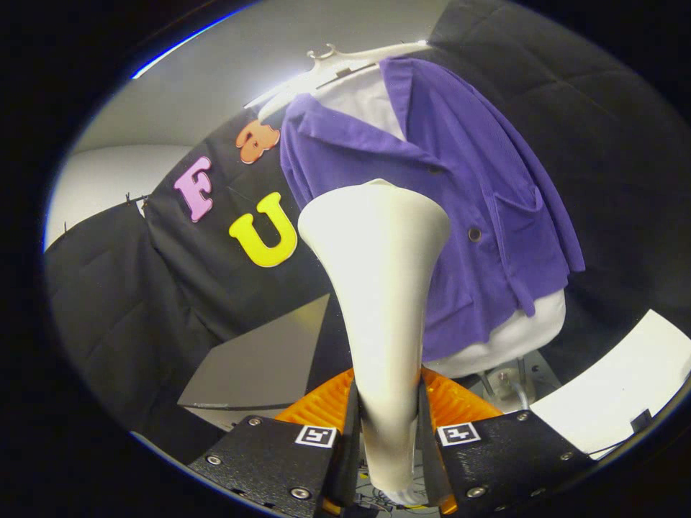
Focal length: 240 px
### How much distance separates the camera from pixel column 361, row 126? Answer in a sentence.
Pixel column 361, row 126 is at a depth of 31.2 cm.

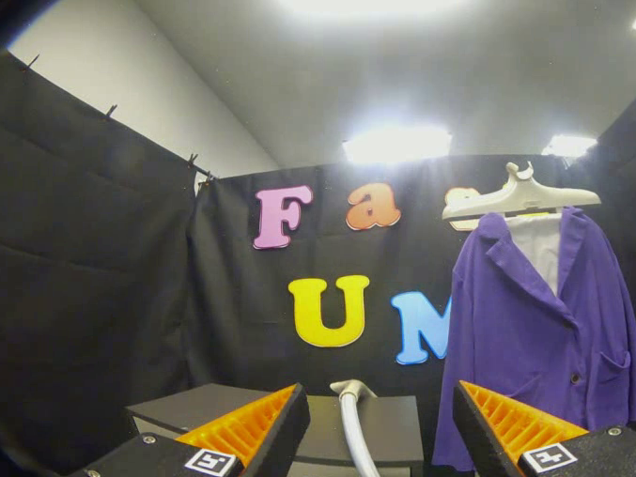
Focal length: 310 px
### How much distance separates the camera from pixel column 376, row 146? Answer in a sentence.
Pixel column 376, row 146 is at a depth of 305.2 cm.

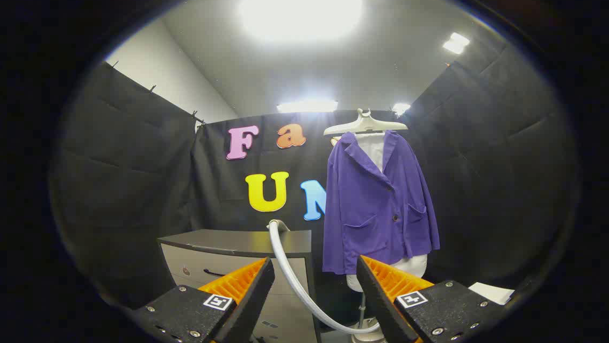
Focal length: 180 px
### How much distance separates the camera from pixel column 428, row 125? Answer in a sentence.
Pixel column 428, row 125 is at a depth of 110.1 cm.

